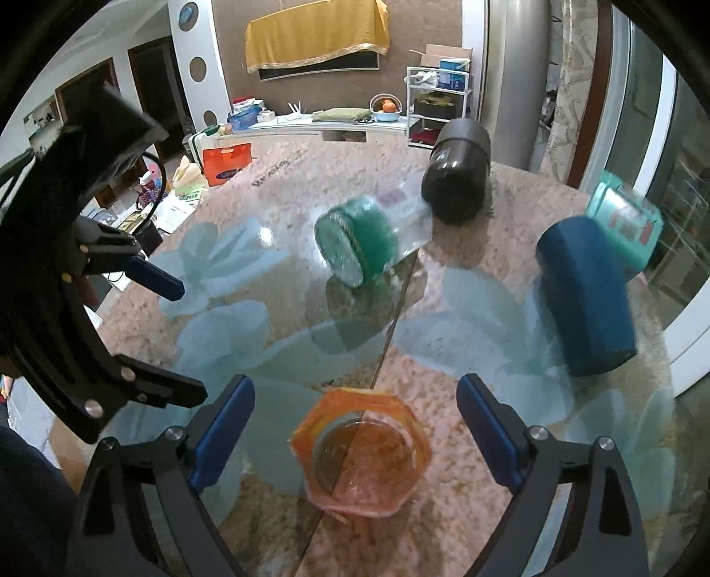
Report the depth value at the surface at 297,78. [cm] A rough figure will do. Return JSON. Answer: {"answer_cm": 157}
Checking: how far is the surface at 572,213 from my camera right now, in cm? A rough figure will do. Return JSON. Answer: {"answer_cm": 29}
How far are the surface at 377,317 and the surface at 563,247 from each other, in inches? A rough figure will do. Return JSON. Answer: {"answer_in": 6}
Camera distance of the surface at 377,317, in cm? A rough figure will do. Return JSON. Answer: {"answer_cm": 21}
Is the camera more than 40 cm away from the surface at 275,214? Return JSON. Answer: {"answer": false}
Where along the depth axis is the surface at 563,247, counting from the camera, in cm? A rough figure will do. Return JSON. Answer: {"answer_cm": 17}
